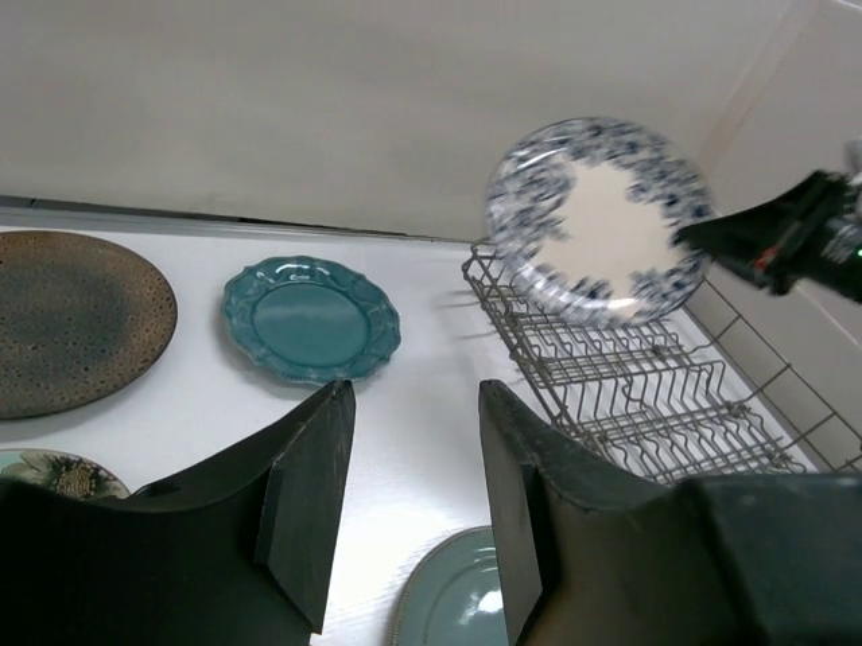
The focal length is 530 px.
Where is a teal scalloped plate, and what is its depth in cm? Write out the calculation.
Location: (310, 319)
Opposite edges: (226, 320), (398, 320)
Span in pixels = 398 - 226 = 172 px
Actual span ~ 19.5 cm
Distance from the camera = focal length * actual span / span in pixels = 530 * 19.5 / 172 = 60.1 cm
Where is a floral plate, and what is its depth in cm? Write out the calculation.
Location: (590, 195)
Opposite edges: (489, 222), (694, 222)
Span in pixels = 694 - 489 = 205 px
Actual span ~ 20.0 cm
Distance from the camera = focal length * actual span / span in pixels = 530 * 20.0 / 205 = 51.7 cm
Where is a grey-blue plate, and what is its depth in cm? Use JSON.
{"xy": [450, 606], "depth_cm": 44.3}
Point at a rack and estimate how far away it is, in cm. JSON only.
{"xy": [648, 396], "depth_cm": 73.4}
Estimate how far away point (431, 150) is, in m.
0.749
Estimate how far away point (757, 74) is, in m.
0.837
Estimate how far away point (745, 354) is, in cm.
89.1
